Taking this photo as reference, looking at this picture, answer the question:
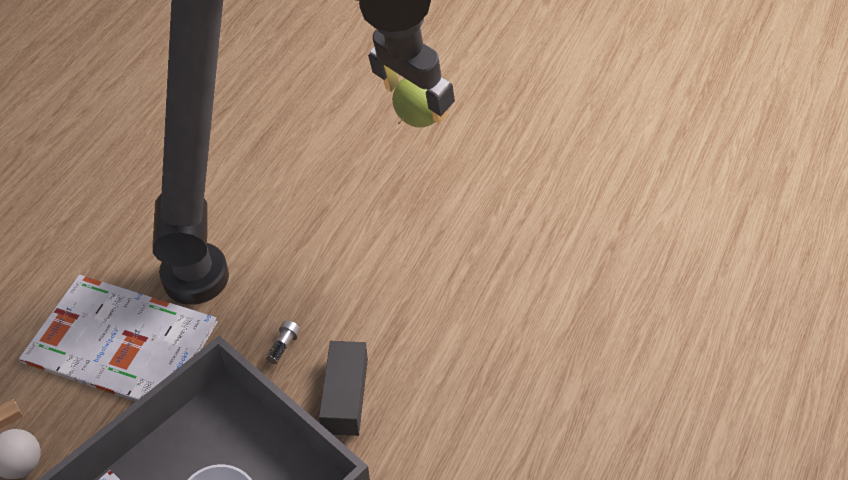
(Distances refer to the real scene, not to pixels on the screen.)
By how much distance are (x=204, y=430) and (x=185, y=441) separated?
30 millimetres

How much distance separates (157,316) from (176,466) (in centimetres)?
25.4

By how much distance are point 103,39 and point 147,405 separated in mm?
877

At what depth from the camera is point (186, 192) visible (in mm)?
1460

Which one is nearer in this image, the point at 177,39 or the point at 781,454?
the point at 177,39

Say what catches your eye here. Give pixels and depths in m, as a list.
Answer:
- ball (18, 453): 1.406 m
- box (344, 387): 1.475 m

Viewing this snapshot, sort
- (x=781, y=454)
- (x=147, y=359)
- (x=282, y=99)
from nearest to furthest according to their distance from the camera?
(x=781, y=454), (x=147, y=359), (x=282, y=99)

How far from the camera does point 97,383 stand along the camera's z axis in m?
1.528

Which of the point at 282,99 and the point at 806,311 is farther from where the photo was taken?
the point at 282,99

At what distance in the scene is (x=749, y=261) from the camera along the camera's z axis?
5.454ft

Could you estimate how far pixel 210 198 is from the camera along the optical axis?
1.765 m

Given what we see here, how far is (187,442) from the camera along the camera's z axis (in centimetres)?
147.5

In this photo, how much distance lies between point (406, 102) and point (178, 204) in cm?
35.6

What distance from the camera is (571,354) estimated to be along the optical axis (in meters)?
1.559

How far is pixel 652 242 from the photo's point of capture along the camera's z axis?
5.544ft

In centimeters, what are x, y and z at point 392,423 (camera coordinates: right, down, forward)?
(-4.4, 25.9, 149.2)

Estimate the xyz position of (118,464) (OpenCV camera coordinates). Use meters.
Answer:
(-0.421, 0.309, 1.455)

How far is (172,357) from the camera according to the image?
1554mm
